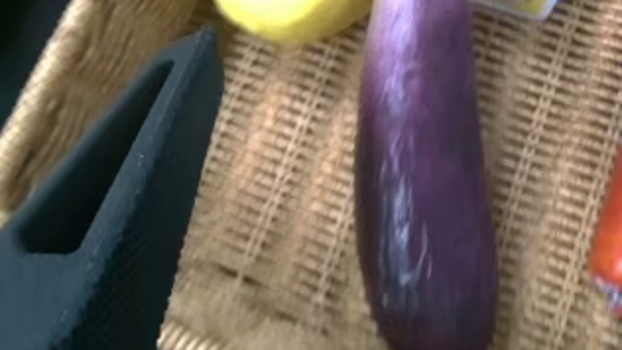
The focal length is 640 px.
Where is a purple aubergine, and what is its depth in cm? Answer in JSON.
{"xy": [422, 205], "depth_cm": 19.4}
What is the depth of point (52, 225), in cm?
8.7
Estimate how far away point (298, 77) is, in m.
0.259
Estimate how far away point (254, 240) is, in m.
0.245
